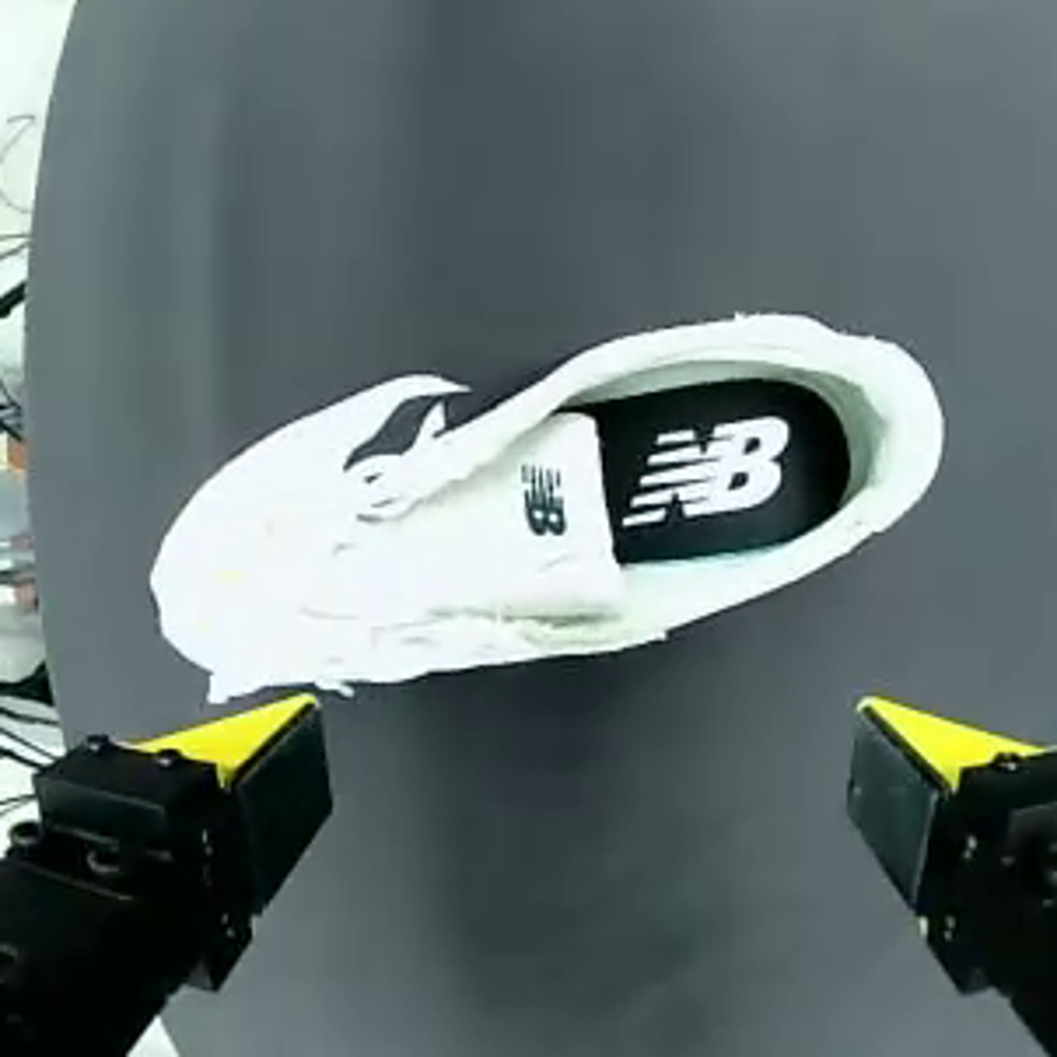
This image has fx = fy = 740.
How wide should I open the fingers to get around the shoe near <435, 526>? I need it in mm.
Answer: It's about 74 mm across.
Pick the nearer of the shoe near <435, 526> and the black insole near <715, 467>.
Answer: Should be the shoe.
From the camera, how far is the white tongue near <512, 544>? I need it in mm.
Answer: Approximately 196 mm.
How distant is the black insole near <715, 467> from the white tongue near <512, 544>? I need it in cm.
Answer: Best guess: 8.0 cm.
